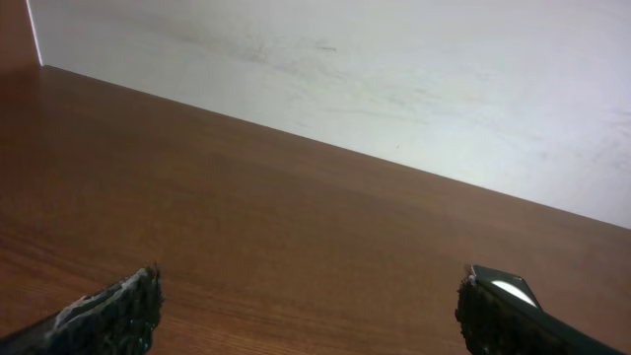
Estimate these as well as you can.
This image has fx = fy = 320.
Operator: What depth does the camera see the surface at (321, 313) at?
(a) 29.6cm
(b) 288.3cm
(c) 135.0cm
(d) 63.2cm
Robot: a
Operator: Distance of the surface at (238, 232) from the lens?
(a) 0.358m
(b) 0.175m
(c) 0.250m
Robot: a
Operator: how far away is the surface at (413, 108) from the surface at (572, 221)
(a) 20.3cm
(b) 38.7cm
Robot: b
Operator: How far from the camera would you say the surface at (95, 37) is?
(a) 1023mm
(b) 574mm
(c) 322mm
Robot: b
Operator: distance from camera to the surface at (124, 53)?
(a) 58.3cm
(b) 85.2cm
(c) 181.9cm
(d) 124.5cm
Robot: a
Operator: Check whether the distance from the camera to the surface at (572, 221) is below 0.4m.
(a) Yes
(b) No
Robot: b
